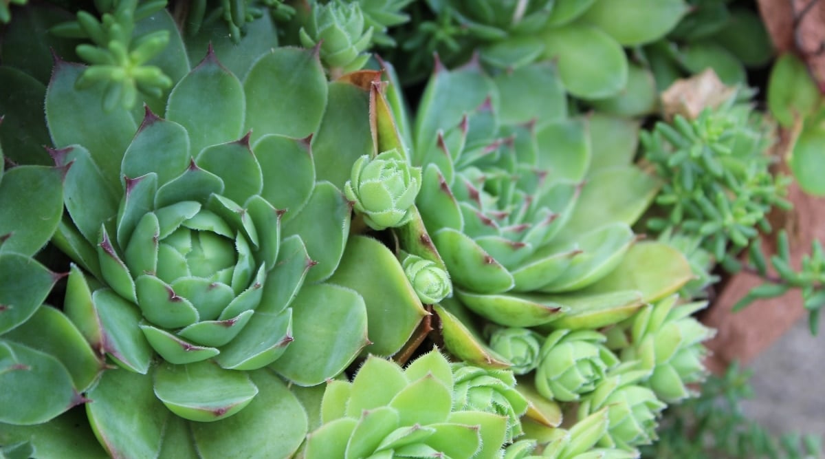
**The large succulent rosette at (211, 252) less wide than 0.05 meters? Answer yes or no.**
no

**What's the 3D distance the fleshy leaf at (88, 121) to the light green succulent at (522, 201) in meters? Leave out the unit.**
0.126

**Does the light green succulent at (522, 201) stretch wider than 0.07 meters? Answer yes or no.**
yes

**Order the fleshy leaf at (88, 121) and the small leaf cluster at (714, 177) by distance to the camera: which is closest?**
fleshy leaf

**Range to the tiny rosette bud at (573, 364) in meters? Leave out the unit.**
0.304

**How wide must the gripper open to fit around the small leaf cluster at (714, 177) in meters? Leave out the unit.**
0.047

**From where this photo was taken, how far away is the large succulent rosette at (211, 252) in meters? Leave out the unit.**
0.282

